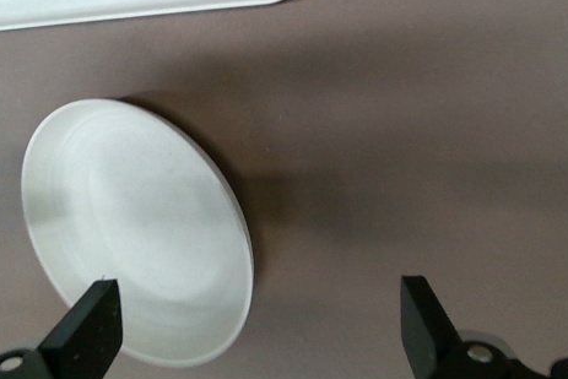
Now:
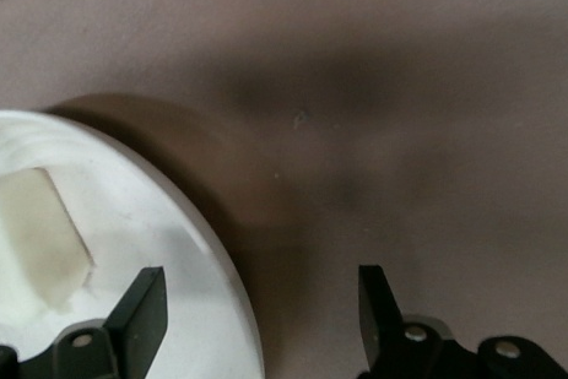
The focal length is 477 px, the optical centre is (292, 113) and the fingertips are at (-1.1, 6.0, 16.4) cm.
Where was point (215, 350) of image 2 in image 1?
[223, 259]
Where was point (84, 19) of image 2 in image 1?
[150, 43]
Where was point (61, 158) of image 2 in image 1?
[127, 131]
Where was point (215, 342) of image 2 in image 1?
[224, 255]
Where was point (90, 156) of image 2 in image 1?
[147, 130]
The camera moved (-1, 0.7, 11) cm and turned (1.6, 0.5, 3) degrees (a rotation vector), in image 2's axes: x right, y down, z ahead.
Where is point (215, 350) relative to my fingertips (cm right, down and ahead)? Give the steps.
Match in image 1: (223, 259)
Lens distortion: small
With the camera's turn undone = (223, 259) rotated by (-1.6, -0.5, -3) degrees = (226, 277)
Disparity in y = 277 - 350 = -73 px
Pixels from centre = 277 - 113 = 164 px
Depth = (focal length × move down - pixels from centre × move ahead) / disparity = (477 × 0.7 - 164 × 11) / (-73) = (333.9 - 1804) / (-73) = -1470.1 / (-73) = 20.1 cm
Right of the camera = (x - centre x) × depth / focal length = (215 - 292) × 20.1 / 477 = -3.2 cm
Down from the camera = (y - centre y) × depth / focal length = (350 - 113) × 20.1 / 477 = 10.0 cm
Offset = (right, down, depth) - fingertips = (-3.2, 10.0, 20.1) - (-1.1, 6.0, 16.4) = (-2.1, 4.0, 3.7) cm
Would the fingertips close on that exact spot? no
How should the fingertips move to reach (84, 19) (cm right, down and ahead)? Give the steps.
Match in image 1: (150, 43)
Lens distortion: small
With the camera's turn undone = (150, 43) rotated by (-1.6, -0.5, -3) degrees = (143, 64)
Disparity in x = 143 - 84 = 59 px
Pixels from centre = 143 - 292 = -149 px
Depth = (focal length × move right - pixels from centre × move ahead) / disparity = (477 × (-1) - (-149) × 11) / 59 = (-477 - (-1639)) / 59 = 1162 / 59 = 19.7 cm
Right of the camera = (x - centre x) × depth / focal length = (84 - 292) × 19.7 / 477 = -8.6 cm
Down from the camera = (y - centre y) × depth / focal length = (19 - 113) × 19.7 / 477 = -3.9 cm
Offset = (right, down, depth) - fingertips = (-8.6, -3.9, 19.7) - (-1.1, 6.0, 16.4) = (-7.5, -9.9, 3.3) cm
Would the fingertips close on that exact spot? no
